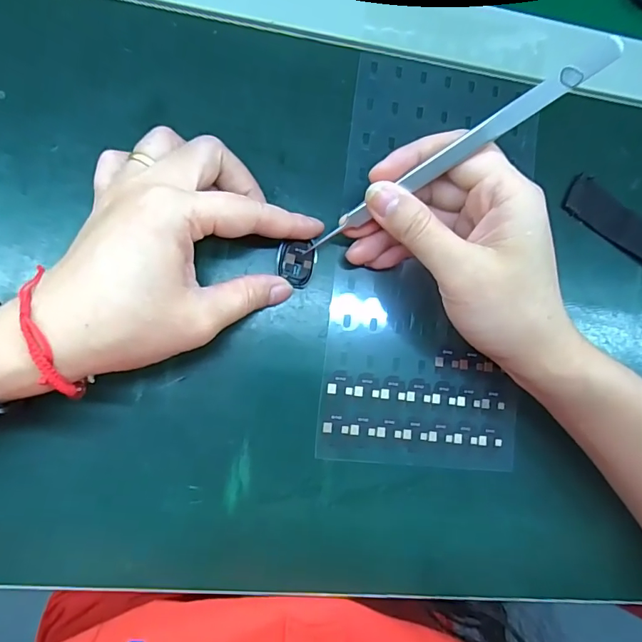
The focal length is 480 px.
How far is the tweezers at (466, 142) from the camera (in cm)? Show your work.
Edge pixels: (303, 253), (621, 42)
Actual span across the line of sight ≈ 17.5 cm
Span in the image = √((621 - 303)² + (253 - 42)²) = 382 px
Distance = focal length · actual span / span in the image = 480 · 17.5 / 382 = 22.0 cm
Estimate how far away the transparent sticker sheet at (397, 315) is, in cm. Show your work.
Edge pixels: (442, 67), (413, 465)
Actual span across the line of sight ≈ 22.3 cm
Span in the image = √((442 - 413)² + (465 - 67)²) = 399 px
Distance = focal length · actual span / span in the image = 480 · 22.3 / 399 = 26.8 cm
